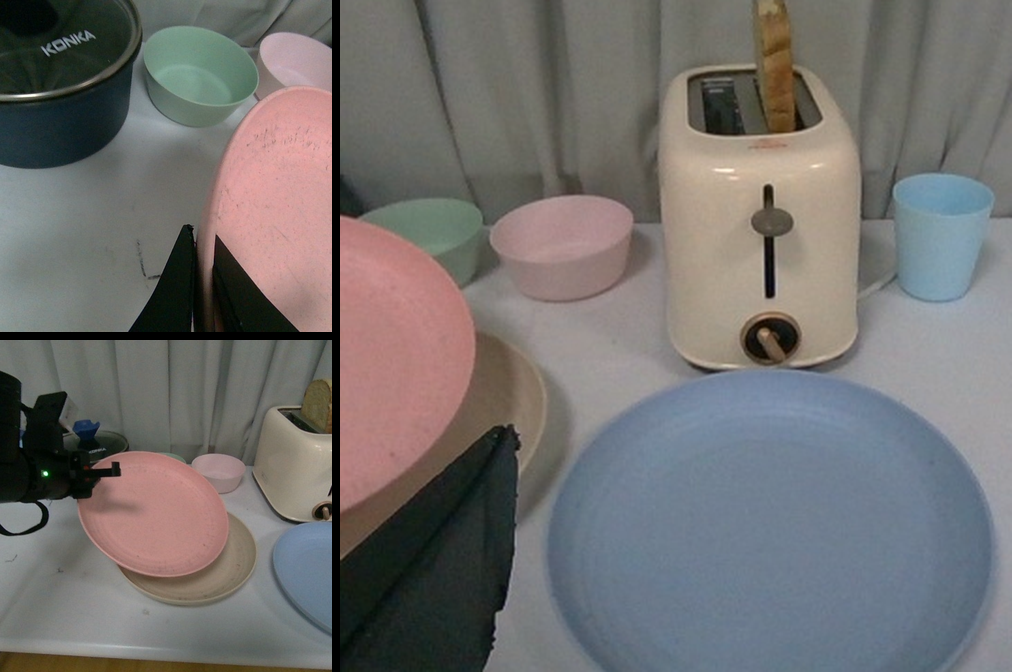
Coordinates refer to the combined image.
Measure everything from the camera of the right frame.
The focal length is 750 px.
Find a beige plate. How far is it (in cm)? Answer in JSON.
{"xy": [515, 402], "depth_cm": 48.7}
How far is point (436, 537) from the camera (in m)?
0.080
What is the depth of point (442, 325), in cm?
45.1
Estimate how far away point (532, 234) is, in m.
0.660
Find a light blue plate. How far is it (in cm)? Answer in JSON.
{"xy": [768, 535], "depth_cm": 39.9}
